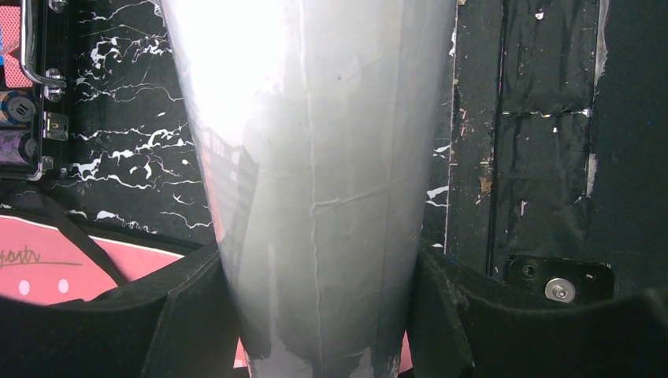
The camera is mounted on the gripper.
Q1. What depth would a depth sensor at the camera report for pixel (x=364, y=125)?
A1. Approximately 65 mm.

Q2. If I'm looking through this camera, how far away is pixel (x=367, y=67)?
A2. It's 61 mm away.

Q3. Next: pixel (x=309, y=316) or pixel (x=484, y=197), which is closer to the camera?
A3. Pixel (x=309, y=316) is closest.

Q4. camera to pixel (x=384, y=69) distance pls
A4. Somewhere near 62 mm.

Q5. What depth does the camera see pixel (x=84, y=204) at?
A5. Somewhere near 390 mm.

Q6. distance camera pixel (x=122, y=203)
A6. Pixel (x=122, y=203) sits about 374 mm away.

